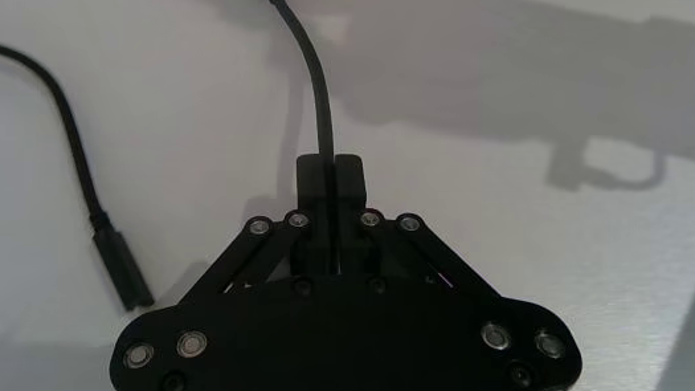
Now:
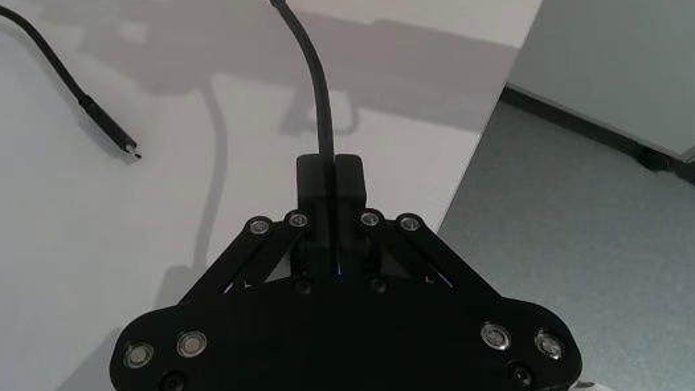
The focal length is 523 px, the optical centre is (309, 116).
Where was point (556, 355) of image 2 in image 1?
on the gripper
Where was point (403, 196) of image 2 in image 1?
[589, 333]
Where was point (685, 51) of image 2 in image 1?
out of view
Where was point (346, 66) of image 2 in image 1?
[493, 110]
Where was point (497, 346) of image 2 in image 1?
on the gripper
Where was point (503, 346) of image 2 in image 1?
on the gripper
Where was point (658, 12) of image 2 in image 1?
out of view
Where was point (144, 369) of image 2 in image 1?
on the gripper
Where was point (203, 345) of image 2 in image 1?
on the gripper
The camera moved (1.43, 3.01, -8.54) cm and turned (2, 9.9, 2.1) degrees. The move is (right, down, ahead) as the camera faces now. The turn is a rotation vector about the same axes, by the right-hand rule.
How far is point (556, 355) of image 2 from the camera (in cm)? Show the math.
In image 1: it moves with the camera, so can't triangulate
Depth ≈ 10.2 cm
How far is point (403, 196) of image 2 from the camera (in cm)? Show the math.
In image 1: (589, 333)
Lens distortion: small
Corrected for the turn = (589, 333) rotated by (-2, -9.9, -2.1) degrees = (492, 330)
Parallax in y = 330 − 196 = 134 px
Pixels from centre = 330 − 116 = 214 px
Depth = (focal length × move down − pixels from centre × move ahead) / parallax = (523 × 3.01 − 214 × (-8.54)) / 134 = (1574.23 − (-1827.56)) / 134 = 3401.79 / 134 = 25.4 cm
